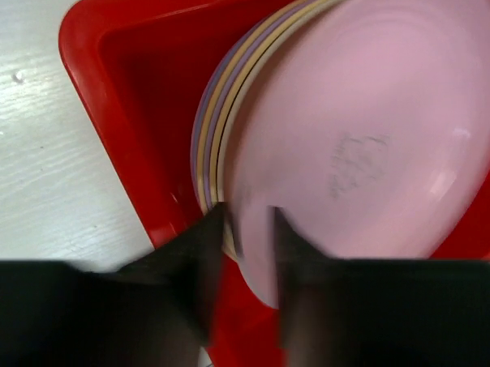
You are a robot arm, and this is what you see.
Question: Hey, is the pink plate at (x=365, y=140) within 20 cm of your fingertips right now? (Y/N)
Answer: Y

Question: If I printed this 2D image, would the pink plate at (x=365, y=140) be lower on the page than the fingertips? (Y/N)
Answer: N

